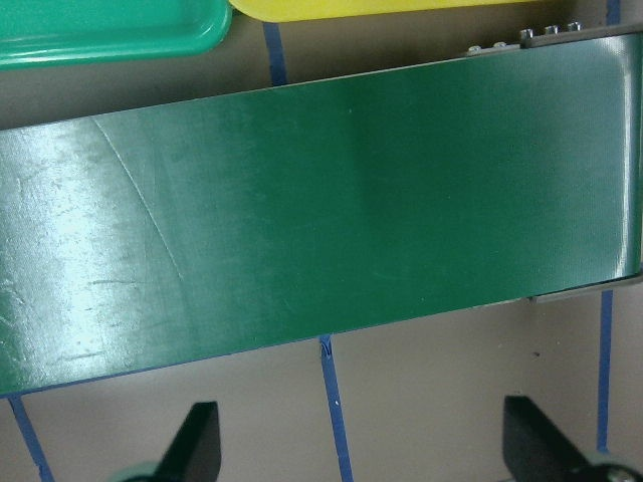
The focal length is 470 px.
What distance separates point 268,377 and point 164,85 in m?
0.230

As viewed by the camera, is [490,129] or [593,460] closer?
[490,129]

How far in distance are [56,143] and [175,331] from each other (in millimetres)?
124

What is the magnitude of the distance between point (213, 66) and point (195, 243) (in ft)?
0.398

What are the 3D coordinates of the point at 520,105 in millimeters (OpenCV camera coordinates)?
(112, -77, 265)

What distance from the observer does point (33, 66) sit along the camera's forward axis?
0.902 feet

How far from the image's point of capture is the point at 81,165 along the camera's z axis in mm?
252

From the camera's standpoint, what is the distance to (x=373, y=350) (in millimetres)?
377

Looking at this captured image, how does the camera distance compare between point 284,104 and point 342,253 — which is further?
point 342,253

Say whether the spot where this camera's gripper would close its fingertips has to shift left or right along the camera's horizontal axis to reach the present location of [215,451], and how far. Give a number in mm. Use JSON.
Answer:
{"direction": "left", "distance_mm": 44}

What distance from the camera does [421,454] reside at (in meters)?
0.411

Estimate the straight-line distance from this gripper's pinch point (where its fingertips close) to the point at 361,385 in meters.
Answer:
0.234

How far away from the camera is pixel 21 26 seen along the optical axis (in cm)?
28.7

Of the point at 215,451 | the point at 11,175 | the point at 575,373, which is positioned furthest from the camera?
the point at 575,373

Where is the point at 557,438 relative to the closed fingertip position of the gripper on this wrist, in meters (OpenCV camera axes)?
(0.047, -0.008, -0.043)

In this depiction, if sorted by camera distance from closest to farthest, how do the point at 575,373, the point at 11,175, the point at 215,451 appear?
1. the point at 215,451
2. the point at 11,175
3. the point at 575,373

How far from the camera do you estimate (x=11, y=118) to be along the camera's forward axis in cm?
30.3

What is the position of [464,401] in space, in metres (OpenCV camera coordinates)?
(0.121, 0.137, 0.400)

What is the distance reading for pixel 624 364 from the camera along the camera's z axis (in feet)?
1.332

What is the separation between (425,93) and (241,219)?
0.409ft

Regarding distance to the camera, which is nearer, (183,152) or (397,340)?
(183,152)

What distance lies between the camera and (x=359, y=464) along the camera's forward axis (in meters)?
0.407

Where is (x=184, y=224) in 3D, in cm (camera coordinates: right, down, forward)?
(-7.9, -1.0, 26.6)

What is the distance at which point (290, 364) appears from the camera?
0.373 m

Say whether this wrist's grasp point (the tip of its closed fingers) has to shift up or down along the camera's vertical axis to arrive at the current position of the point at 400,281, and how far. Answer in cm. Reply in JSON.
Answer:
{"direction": "up", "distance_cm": 3.3}

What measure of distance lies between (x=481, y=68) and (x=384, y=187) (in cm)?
8.3

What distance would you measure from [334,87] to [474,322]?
8.97 inches
